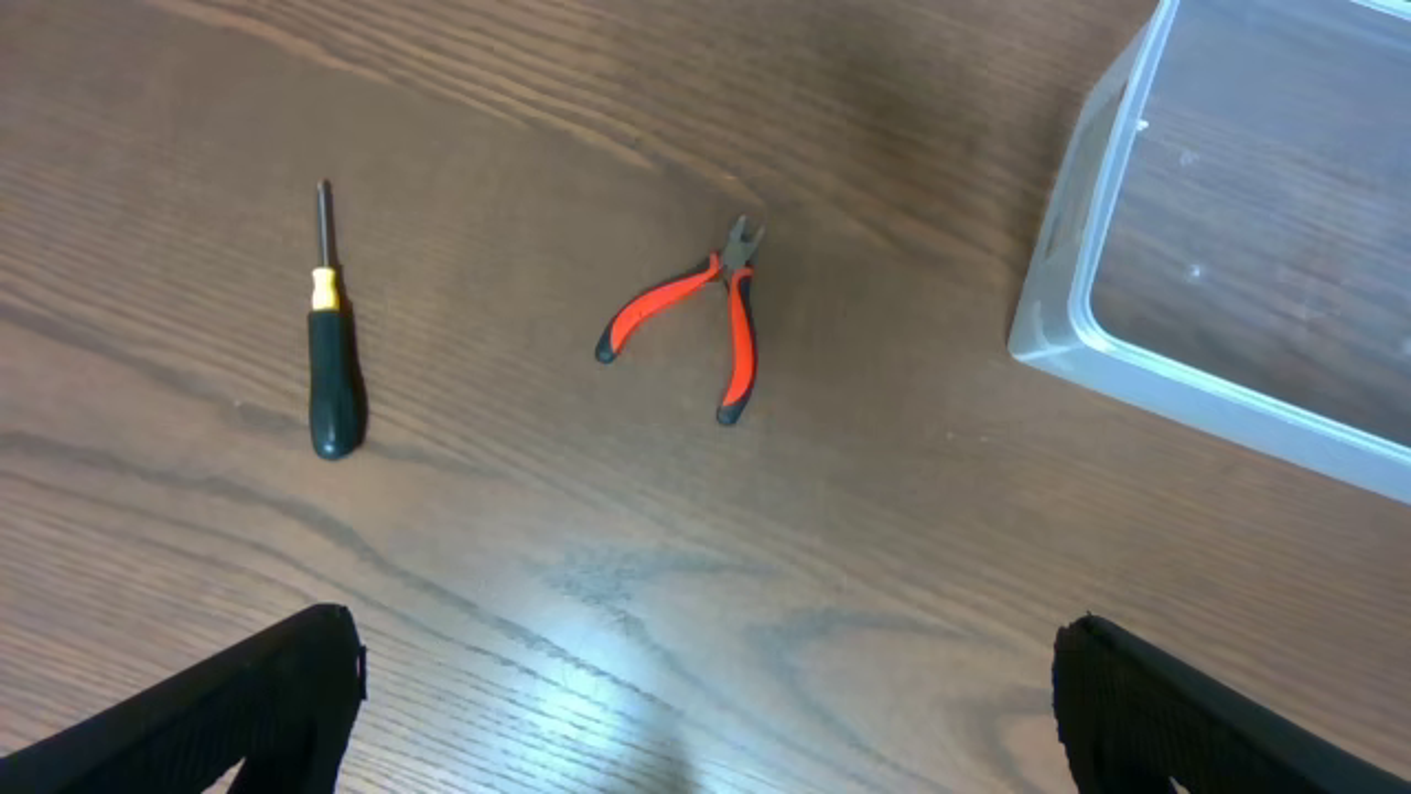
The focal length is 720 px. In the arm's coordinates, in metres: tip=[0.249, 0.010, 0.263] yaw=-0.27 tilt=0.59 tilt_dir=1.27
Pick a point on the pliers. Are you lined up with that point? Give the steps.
Pliers: at (728, 265)
Spot straight below the gripper: (696, 535)
Gap right in the image: about 0.015 m
Gap up in the image: about 0.140 m
Image right, in the arm's axes = (cos(yaw), sin(yaw)) = (cos(-0.27), sin(-0.27)) = (0.964, -0.267)
Image up, in the arm's axes = (-sin(yaw), cos(yaw)) = (0.267, 0.964)
Move = gap right * image right + gap up * image up = 0.015 * (0.964, -0.267) + 0.140 * (0.267, 0.964) = (0.052, 0.131) m
New position = tip + move = (0.249, 0.010) + (0.052, 0.131) = (0.301, 0.141) m
Length of the move = sqrt(0.052^2 + 0.131^2) = 0.141 m
Lined up (within 0.02 m)? 0.141 >= 0.02, so no
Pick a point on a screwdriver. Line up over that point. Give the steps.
Screwdriver: at (336, 376)
Spot straight below the gripper: (696, 535)
Gap right in the image: about -0.183 m
Gap up in the image: about 0.077 m
Image right, in the arm's axes = (cos(yaw), sin(yaw)) = (cos(-0.27), sin(-0.27)) = (0.964, -0.267)
Image up, in the arm's axes = (-sin(yaw), cos(yaw)) = (0.267, 0.964)
Move = gap right * image right + gap up * image up = -0.183 * (0.964, -0.267) + 0.077 * (0.267, 0.964) = (-0.156, 0.123) m
New position = tip + move = (0.249, 0.010) + (-0.156, 0.123) = (0.093, 0.133) m
Length of the move = sqrt((-0.156)^2 + 0.123^2) = 0.199 m
Lined up before the move (within 0.02 m)? 0.199 >= 0.02, so no
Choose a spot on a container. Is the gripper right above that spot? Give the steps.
Container: at (1218, 298)
Spot straight below the gripper: (696, 535)
Gap right in the image: about 0.279 m
Gap up in the image: about 0.129 m
Image right, in the arm's axes = (cos(yaw), sin(yaw)) = (cos(-0.27), sin(-0.27)) = (0.964, -0.267)
Image up, in the arm's axes = (-sin(yaw), cos(yaw)) = (0.267, 0.964)
Move = gap right * image right + gap up * image up = 0.279 * (0.964, -0.267) + 0.129 * (0.267, 0.964) = (0.303, 0.050) m
New position = tip + move = (0.249, 0.010) + (0.303, 0.050) = (0.552, 0.060) m
Length of the move = sqrt(0.303^2 + 0.050^2) = 0.307 m
Lined up (within 0.02 m)? 0.307 >= 0.02, so no
